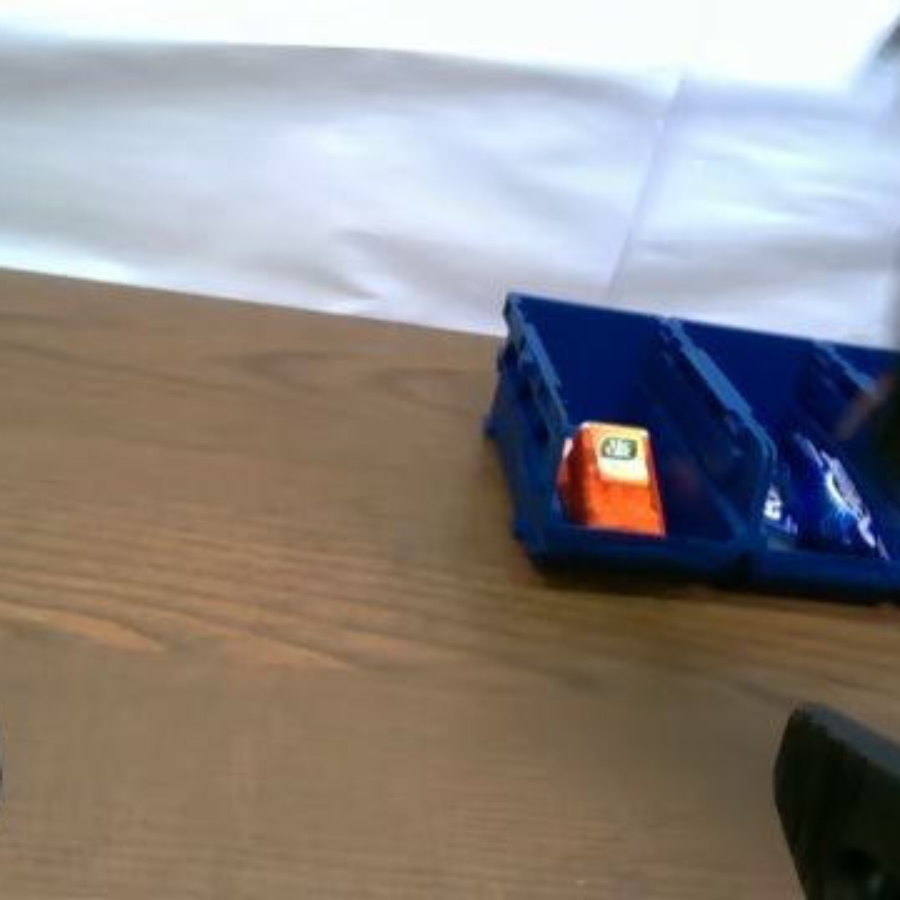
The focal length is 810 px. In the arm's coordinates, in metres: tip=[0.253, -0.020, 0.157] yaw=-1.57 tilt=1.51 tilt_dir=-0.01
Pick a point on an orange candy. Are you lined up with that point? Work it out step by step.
Orange candy: at (613, 476)
Going straight down, the gripper lands: below the picture
Offset right in the picture ≈ 0.119 m
Offset up in the picture ≈ 0.273 m
Picture right, in the arm's axes = (cos(yaw), sin(yaw)) = (cos(-1.57), sin(-1.57)) = (0.001, -1.000)
Picture up, in the arm's axes = (-sin(yaw), cos(yaw)) = (1.000, 0.001)
Move = offset right · picture right + offset up · picture up = 0.119 · (0.001, -1.000) + 0.273 · (1.000, 0.001) = (0.273, -0.119) m
New position = tip + move = (0.253, -0.020) + (0.273, -0.119) = (0.526, -0.139) m
Distance to move = √(0.273² + (-0.119)²) = 0.298 m
Lined up (within 0.02 m)? 0.298 ≥ 0.02, so no
